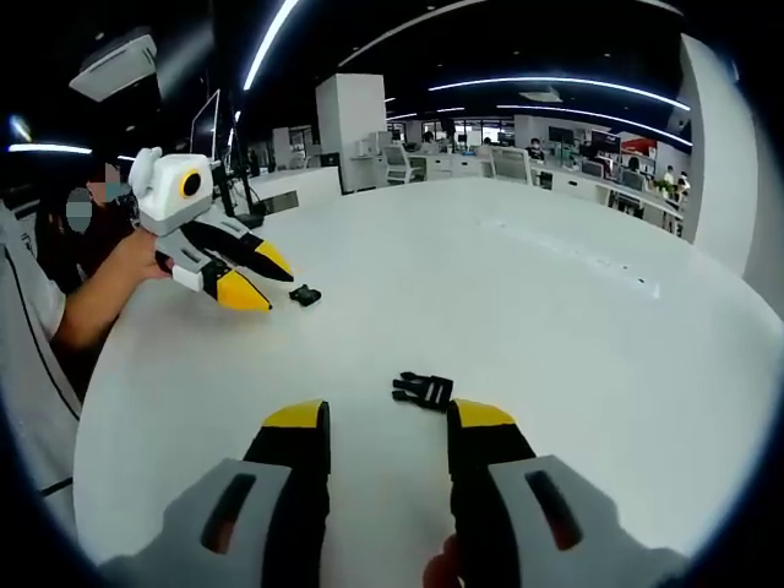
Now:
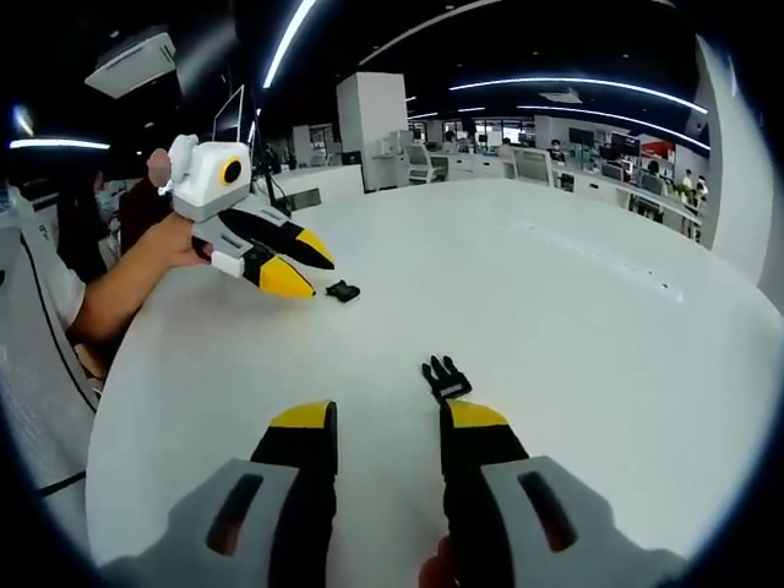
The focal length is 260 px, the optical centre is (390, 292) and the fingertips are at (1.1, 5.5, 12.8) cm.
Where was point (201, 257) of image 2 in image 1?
[165, 271]
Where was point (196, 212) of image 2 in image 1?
[158, 226]
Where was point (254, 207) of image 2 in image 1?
[215, 219]
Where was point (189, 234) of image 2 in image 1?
[153, 248]
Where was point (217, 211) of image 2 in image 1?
[179, 224]
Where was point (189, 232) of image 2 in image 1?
[153, 246]
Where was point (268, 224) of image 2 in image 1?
[229, 236]
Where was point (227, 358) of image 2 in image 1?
[197, 367]
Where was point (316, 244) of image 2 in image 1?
[274, 256]
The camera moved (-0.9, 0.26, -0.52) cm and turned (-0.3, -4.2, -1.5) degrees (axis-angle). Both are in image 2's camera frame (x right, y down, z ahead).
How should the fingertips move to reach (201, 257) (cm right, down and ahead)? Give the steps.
Same point in image 1: (165, 271)
Lens distortion: too large to triangulate
Depth by eye ≈ 20.3 cm
Right of the camera ≈ -18.5 cm
Down from the camera ≈ -3.3 cm
From the fingertips = (right, down, depth) - fingertips = (-18.5, -3.3, 20.3) - (1.1, 5.5, 12.8) = (-19.6, -8.8, 7.5) cm
Between the fingers? no
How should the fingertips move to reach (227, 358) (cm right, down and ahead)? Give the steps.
Same point in image 1: (197, 367)
Lens distortion: too large to triangulate
Depth by eye ≈ 16.9 cm
Right of the camera ≈ -12.7 cm
Down from the camera ≈ 5.2 cm
From the fingertips = (right, down, depth) - fingertips = (-12.7, 5.2, 16.9) - (1.1, 5.5, 12.8) = (-13.8, -0.3, 4.1) cm
Between the fingers? no
